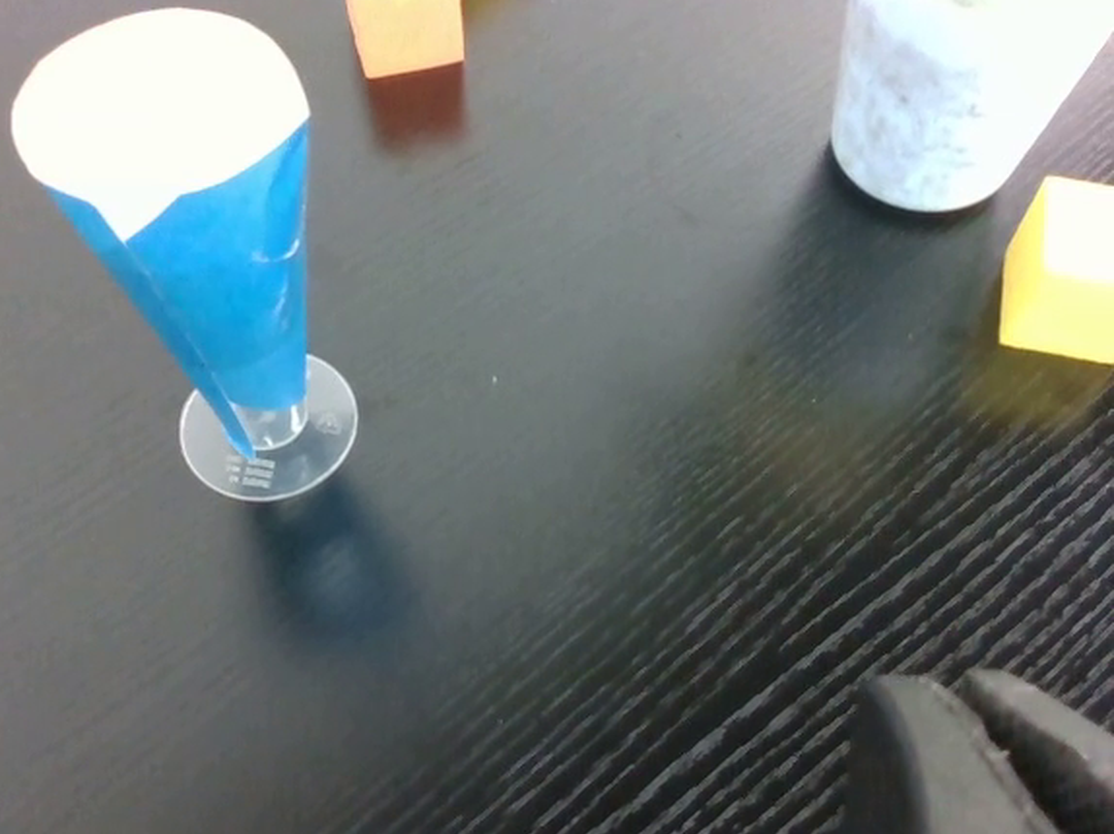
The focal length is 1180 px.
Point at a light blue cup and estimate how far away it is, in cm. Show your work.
Location: (942, 103)
Edge pixels: (835, 98), (1066, 98)
Size in the image = 1066 - 835 = 231 px
Physical size ≈ 6.7 cm
Distance from the camera = focal length · physical size / size in the image = 1180 · 6.7 / 231 = 34.2 cm
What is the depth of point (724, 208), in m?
0.396
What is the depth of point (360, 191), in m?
0.405
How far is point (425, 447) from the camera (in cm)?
34.9
